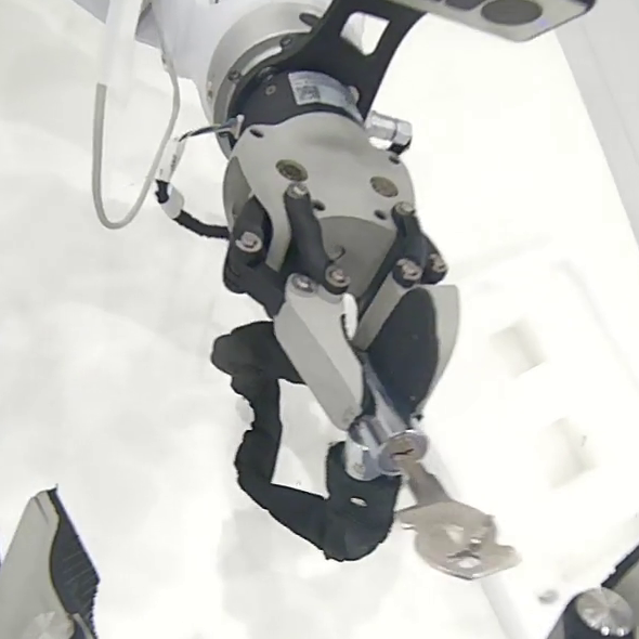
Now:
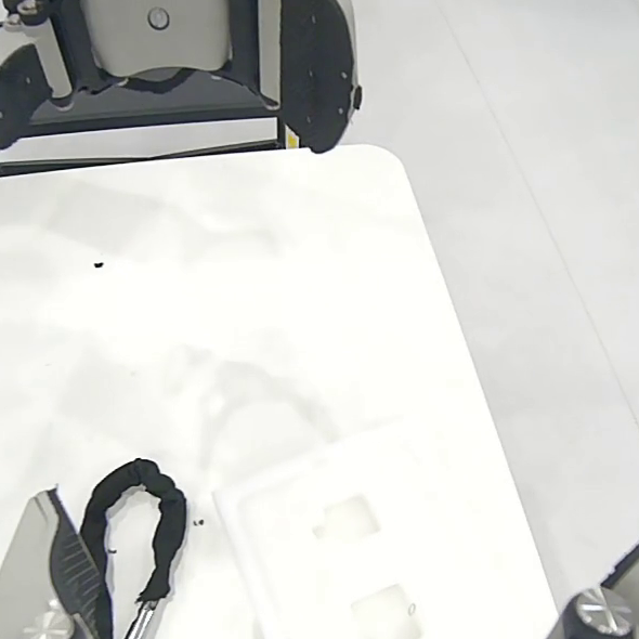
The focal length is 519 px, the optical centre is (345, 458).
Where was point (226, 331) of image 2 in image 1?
hidden
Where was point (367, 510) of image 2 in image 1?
[527, 340]
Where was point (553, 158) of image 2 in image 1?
out of view
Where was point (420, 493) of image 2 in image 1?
[578, 320]
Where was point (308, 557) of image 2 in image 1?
[474, 392]
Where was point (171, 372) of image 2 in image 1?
hidden
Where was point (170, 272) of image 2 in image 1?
hidden
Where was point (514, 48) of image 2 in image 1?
out of view
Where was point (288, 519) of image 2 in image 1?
hidden
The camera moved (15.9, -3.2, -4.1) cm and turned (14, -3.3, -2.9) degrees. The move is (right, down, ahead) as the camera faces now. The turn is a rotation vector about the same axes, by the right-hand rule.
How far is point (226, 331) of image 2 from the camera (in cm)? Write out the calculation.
In image 1: hidden, so can't triangulate
Depth by eye ≈ 54.5 cm
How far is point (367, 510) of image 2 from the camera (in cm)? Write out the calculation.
In image 1: (527, 340)
Lens distortion: small
With the camera's turn undone = (527, 340) rotated by (-14, 3.3, 2.9) degrees = (559, 478)
Parallax in x = 559 − 367 = 192 px
Pixels from centre = 559 − 345 = 214 px
Depth = (focal length × move right − pixels from centre × move ahead) ÷ parallax = (519 × 15.9 − 214 × (-4.1)) ÷ 192 = (8252.1 − (-877.4)) ÷ 192 = 9129.5 ÷ 192 = 47.5 cm
